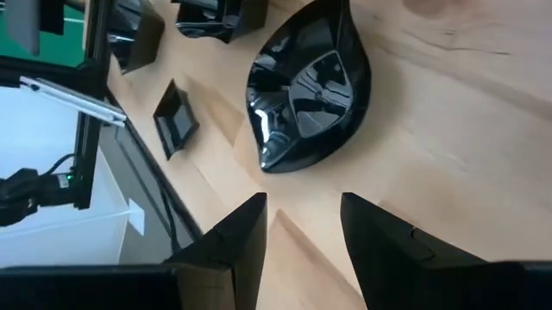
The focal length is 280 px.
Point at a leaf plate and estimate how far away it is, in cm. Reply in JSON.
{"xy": [306, 86], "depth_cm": 14.5}
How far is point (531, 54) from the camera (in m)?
0.111
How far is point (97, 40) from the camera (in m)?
0.437
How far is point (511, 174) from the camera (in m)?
0.117
